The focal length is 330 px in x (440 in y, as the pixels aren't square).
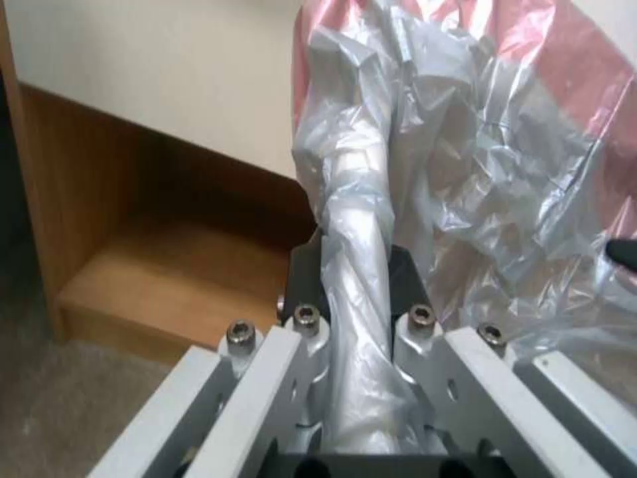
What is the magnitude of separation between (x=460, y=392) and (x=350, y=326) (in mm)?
33

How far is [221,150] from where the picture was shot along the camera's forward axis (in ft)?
1.011

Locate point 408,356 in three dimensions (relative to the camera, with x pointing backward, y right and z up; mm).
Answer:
(-96, 26, -26)

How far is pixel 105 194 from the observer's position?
0.464 m

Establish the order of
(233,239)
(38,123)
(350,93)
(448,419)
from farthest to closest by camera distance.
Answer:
1. (233,239)
2. (38,123)
3. (350,93)
4. (448,419)

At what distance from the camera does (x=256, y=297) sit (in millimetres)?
492

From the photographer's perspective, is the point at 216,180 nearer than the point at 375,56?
No

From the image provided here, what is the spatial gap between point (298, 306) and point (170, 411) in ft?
0.142

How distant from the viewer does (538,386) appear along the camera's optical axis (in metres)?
0.078

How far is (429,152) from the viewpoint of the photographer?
0.153 m

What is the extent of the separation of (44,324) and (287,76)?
437mm

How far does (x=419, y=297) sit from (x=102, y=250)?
0.501 metres

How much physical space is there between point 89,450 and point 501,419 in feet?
1.502

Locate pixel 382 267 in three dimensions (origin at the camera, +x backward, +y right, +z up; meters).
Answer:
(-0.109, 0.021, -0.007)

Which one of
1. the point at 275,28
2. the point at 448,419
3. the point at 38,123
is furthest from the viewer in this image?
the point at 38,123

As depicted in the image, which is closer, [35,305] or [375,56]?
[375,56]

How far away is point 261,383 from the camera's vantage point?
0.075 meters

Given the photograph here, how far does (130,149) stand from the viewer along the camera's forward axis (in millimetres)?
499

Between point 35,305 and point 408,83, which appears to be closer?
point 408,83

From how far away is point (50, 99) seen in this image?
33.6 cm

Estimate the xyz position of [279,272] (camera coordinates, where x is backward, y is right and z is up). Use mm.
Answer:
(-545, -68, -44)

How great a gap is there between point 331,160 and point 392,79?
0.039 meters

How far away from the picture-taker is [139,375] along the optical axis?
0.439 meters
